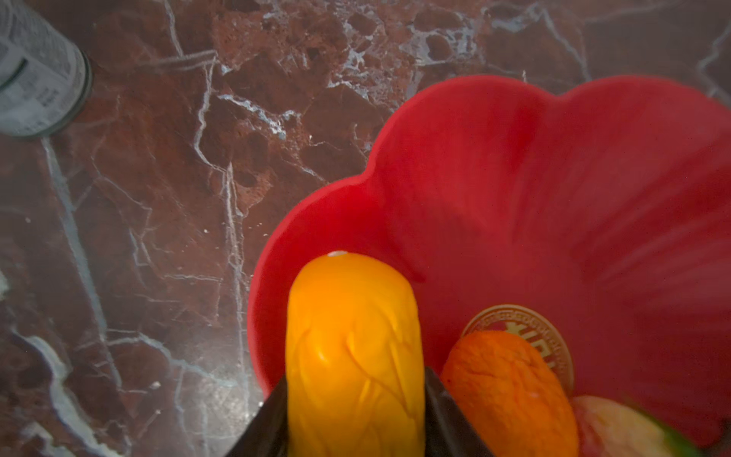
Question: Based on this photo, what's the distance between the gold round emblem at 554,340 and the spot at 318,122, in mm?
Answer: 180 mm

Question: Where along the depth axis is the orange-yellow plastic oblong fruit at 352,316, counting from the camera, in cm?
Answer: 6.7 cm

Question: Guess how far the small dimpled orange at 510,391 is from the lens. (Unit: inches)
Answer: 3.9 in

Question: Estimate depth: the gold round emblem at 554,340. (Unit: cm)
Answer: 13.6 cm

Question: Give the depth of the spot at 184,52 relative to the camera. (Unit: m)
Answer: 0.181 m

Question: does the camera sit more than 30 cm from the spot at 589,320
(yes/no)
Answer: no

